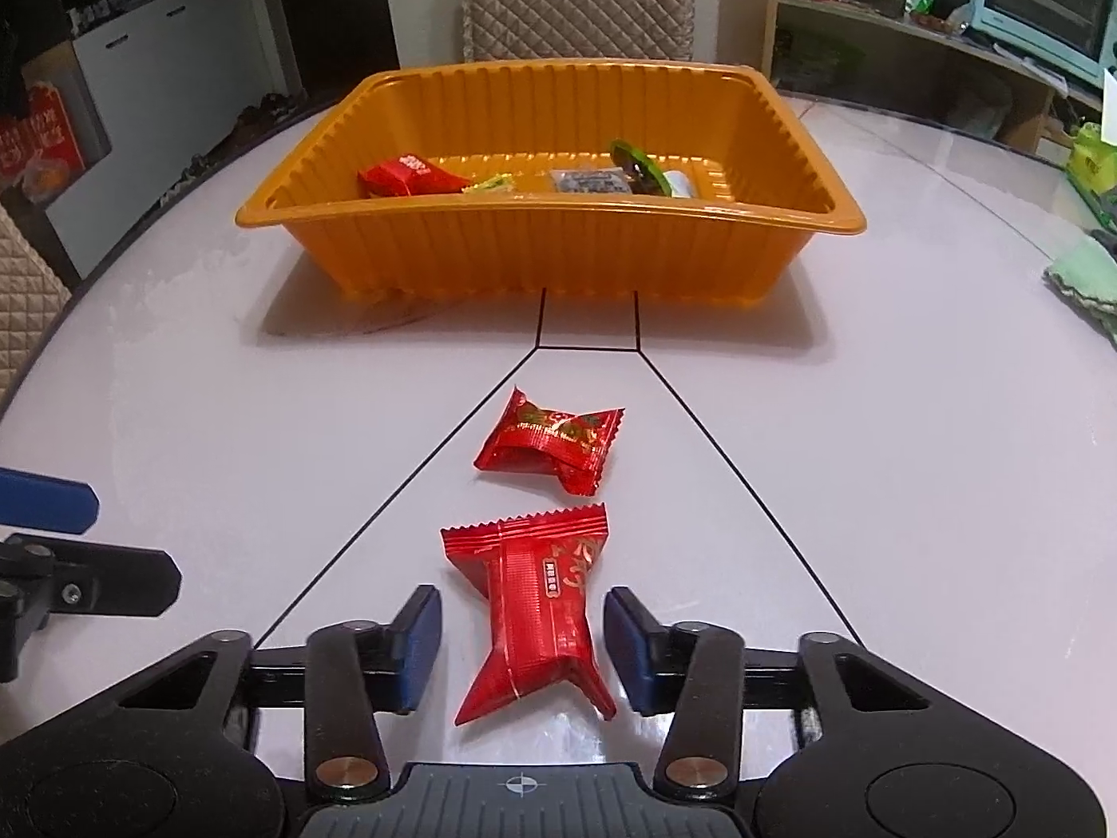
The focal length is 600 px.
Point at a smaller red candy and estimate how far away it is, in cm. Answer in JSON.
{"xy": [550, 439], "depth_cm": 20.8}
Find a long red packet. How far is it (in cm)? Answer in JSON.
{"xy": [535, 610], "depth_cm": 14.1}
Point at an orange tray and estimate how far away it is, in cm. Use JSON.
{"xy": [826, 212], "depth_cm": 21.9}
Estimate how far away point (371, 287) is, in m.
0.288
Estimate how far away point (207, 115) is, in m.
2.075
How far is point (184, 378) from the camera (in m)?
0.276
